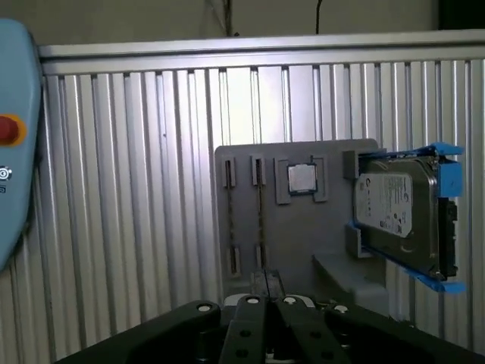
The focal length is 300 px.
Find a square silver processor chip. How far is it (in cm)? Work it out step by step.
Pixel: (301, 174)
Opposite edges: (301, 164), (303, 192)
Size in pixels = √((303 − 301)² + (192 − 164)²) = 28 px
Real size ≈ 3.5 cm
Depth = focal length × real size / size in pixels = 300 × 3.5 / 28 = 37.5 cm
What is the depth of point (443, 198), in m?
0.233
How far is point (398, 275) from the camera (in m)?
0.396
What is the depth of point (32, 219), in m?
0.375
